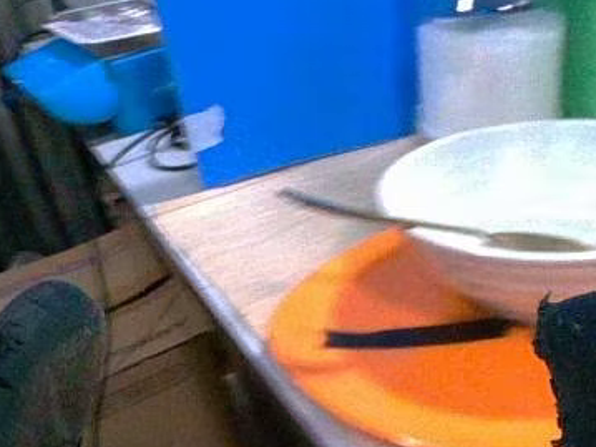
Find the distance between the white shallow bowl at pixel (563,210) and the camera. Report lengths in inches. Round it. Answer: I'd say 15 in.
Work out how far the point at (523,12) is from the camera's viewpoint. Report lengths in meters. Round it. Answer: The depth is 0.49 m.
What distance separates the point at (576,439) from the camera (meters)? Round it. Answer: 0.09 m, roughly.
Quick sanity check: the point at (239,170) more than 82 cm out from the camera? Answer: No
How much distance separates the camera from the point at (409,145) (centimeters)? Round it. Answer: Maybe 58 cm.
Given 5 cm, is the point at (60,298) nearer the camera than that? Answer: No
